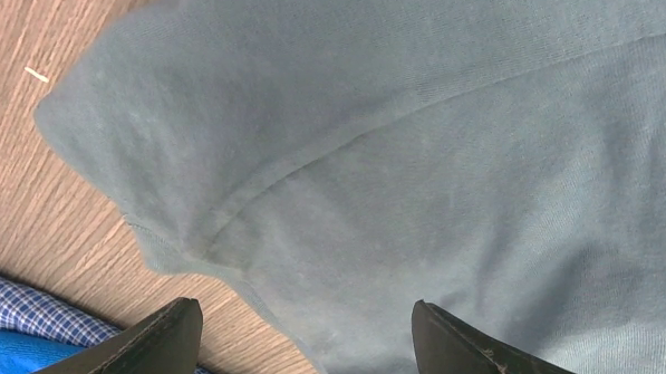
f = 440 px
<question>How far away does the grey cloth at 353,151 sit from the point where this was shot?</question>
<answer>~6.1 inches</answer>
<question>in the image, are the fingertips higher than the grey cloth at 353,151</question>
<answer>no</answer>
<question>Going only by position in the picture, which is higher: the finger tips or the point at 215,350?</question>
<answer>the finger tips</answer>
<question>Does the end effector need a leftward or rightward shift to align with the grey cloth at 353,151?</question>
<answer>right</answer>
